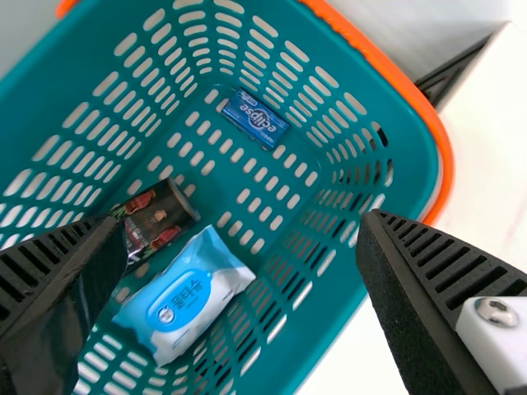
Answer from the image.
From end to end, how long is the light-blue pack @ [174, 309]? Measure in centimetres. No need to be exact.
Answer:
About 14cm
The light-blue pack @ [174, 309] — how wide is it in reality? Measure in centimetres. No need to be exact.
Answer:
About 8cm
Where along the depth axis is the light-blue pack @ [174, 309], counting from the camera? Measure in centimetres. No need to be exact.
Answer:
About 34cm
